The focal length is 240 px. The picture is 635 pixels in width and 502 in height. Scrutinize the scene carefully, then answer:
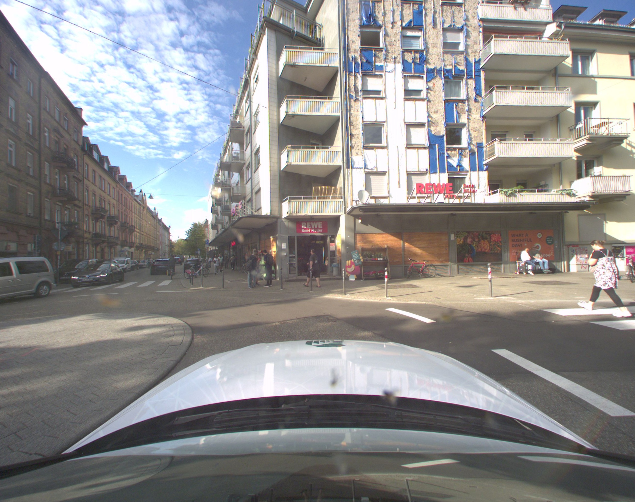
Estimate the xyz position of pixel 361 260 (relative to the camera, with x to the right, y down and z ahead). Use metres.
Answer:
(2.05, 0.58, 12.31)

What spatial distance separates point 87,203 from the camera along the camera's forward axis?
104ft

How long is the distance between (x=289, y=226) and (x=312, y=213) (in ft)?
5.33

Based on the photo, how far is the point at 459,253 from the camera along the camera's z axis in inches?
524

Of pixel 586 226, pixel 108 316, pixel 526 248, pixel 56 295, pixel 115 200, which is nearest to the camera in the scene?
pixel 108 316

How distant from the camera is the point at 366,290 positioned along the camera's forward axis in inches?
360

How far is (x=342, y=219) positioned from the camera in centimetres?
1298

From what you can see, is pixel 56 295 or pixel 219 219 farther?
pixel 219 219

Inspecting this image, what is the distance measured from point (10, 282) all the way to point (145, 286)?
4.98 m

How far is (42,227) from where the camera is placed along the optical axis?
70.4 feet

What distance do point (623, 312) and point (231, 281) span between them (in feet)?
49.5

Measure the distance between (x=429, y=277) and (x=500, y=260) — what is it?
4.60 meters

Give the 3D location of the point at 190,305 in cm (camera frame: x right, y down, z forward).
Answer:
(-410, 173, 741)

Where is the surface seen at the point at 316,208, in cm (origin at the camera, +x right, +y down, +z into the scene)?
(-28, -223, 1301)

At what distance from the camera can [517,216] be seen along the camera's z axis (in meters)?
13.6

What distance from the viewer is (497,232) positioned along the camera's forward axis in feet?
44.1

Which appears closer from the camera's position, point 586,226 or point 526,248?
point 526,248

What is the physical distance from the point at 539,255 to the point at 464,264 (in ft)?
13.4

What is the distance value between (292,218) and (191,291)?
6.30 m

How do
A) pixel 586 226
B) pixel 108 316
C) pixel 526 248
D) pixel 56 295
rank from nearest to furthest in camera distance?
pixel 108 316 < pixel 56 295 < pixel 526 248 < pixel 586 226

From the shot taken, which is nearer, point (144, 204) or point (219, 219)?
point (219, 219)

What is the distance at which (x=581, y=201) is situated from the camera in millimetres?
11659

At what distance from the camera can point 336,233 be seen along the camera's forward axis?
45.1 feet
